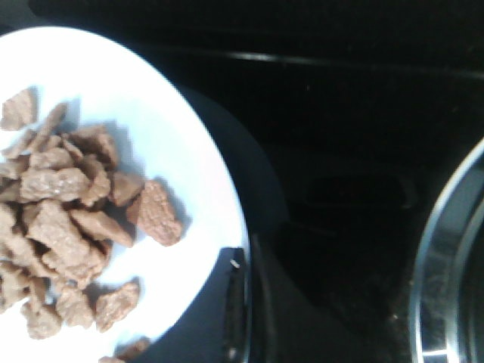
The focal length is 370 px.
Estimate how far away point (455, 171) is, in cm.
12.8
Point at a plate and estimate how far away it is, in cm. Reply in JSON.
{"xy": [110, 87], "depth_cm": 14.1}
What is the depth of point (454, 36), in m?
0.13
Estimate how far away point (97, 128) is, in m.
0.15
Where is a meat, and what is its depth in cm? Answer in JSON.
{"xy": [152, 212], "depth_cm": 13.9}
